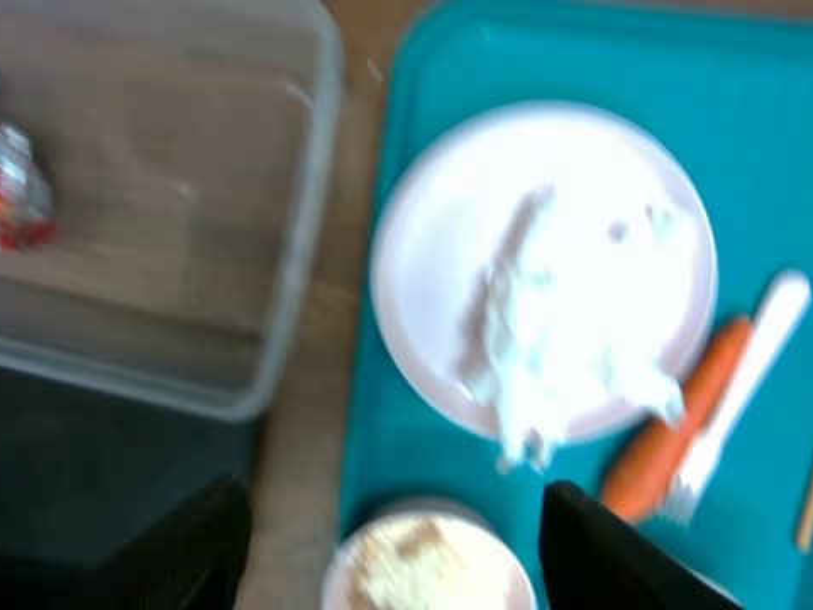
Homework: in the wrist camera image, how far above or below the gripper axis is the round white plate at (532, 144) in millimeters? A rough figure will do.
Up: 19 mm

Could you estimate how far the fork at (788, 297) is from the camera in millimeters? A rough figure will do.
305 mm

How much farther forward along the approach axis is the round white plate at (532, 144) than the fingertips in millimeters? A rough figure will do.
242 mm

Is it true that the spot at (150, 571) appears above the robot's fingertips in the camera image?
No

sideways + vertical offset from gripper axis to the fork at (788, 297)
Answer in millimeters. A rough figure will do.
Right: 220 mm; down: 57 mm

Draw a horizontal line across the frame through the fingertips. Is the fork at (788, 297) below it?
No

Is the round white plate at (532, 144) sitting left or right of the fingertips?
Right

